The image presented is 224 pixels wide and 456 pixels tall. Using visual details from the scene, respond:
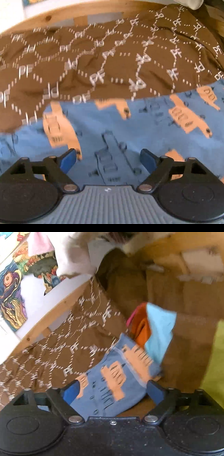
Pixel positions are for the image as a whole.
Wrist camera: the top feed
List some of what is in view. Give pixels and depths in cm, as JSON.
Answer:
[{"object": "brown cloth", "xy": [90, 65], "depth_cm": 27.2}]

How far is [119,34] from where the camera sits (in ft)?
1.171

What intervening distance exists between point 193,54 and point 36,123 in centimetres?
38.9

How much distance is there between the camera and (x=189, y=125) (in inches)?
7.06

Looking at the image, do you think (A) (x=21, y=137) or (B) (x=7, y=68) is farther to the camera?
(B) (x=7, y=68)

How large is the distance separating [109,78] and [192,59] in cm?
22.9

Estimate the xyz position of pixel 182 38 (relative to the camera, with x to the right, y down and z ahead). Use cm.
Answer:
(20.7, -21.8, 28.7)

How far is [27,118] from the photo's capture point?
194 mm

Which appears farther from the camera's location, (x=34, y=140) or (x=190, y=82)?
(x=190, y=82)

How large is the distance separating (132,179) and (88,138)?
0.079m

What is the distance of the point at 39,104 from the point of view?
0.213 meters

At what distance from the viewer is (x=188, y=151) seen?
0.150 meters

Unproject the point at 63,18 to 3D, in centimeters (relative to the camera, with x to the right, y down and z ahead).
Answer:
(-16.0, -32.4, 32.9)

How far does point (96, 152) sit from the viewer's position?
0.518ft

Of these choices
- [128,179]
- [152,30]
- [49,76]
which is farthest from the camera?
[152,30]

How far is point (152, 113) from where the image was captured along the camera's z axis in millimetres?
204

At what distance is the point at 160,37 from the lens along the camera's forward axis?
31.6 centimetres

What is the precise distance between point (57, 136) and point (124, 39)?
0.311 metres
